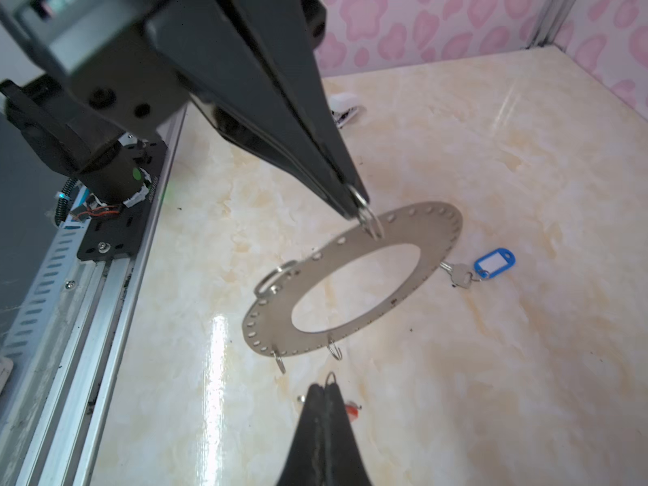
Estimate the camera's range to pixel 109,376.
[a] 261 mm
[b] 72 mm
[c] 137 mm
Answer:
a
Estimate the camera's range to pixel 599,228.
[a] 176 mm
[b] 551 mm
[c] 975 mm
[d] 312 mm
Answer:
d
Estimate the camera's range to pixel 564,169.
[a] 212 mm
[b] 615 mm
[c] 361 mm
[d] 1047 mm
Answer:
c
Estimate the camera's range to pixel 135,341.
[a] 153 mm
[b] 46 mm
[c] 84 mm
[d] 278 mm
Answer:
d
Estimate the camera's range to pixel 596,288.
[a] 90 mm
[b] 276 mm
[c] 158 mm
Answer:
b
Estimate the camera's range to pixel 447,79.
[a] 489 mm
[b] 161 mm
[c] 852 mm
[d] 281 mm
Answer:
a
